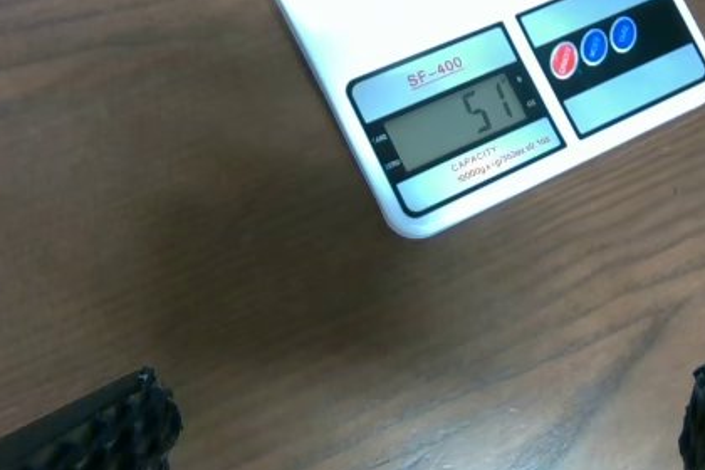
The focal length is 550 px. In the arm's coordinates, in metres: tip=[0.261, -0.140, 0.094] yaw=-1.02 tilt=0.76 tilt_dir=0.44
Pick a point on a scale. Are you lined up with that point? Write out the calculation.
Scale: at (502, 42)
Where the gripper would land if lowered straight down: (400, 400)
Gap right in the image ≈ 0.035 m
Gap up in the image ≈ 0.131 m
Image right, in the arm's axes = (cos(yaw), sin(yaw)) = (cos(-1.02), sin(-1.02)) = (0.523, -0.852)
Image up, in the arm's axes = (-sin(yaw), cos(yaw)) = (0.852, 0.523)
Move = gap right · image right + gap up · image up = 0.035 · (0.523, -0.852) + 0.131 · (0.852, 0.523) = (0.130, 0.039) m
Goal = tip + move = (0.261, -0.140) + (0.130, 0.039) = (0.391, -0.101) m
Length of the move = √(0.130² + 0.039²) = 0.136 m
Lined up (within 0.02 m)? 0.136 ≥ 0.02, so no
